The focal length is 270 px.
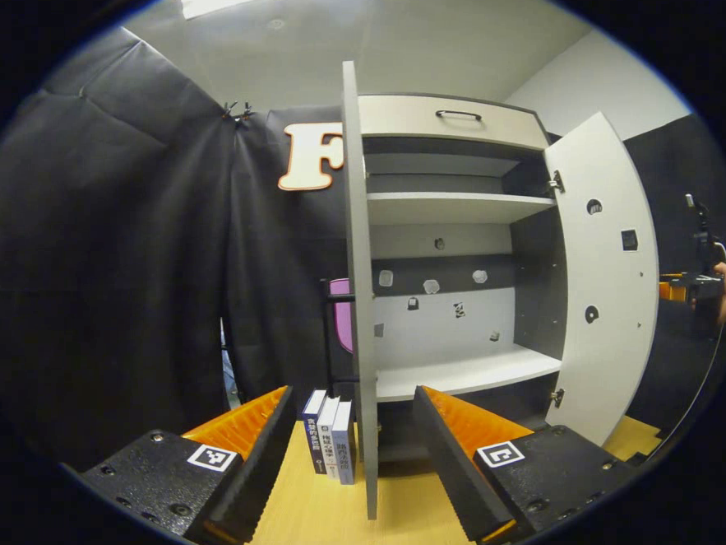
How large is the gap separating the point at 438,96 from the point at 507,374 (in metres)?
0.765

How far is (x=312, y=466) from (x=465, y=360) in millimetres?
574

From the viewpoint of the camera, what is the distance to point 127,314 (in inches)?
13.97

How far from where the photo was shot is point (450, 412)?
0.111 m

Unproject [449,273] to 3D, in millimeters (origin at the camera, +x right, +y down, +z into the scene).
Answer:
(254, 4, 744)

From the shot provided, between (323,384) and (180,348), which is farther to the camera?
(323,384)

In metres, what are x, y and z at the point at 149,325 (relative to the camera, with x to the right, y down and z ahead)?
(-0.447, 0.126, 0.407)

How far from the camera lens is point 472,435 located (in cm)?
8.6

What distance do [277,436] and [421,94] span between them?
72.8 cm

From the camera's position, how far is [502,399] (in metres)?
0.635

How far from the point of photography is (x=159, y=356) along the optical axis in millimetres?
420

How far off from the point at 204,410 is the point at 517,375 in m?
0.792

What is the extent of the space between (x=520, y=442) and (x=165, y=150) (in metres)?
0.771

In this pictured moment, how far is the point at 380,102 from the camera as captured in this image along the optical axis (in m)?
0.487

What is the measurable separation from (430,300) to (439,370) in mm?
234

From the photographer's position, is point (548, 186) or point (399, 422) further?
point (399, 422)

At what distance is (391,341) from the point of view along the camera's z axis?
28.92 inches

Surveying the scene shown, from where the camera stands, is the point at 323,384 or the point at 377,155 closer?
the point at 377,155

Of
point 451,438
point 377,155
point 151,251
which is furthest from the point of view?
point 377,155

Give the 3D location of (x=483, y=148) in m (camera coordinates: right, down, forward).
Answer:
(0.294, -0.340, 0.526)

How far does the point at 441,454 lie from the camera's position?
83 millimetres

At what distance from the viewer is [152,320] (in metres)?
0.420

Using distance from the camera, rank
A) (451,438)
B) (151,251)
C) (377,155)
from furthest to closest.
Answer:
(377,155)
(151,251)
(451,438)
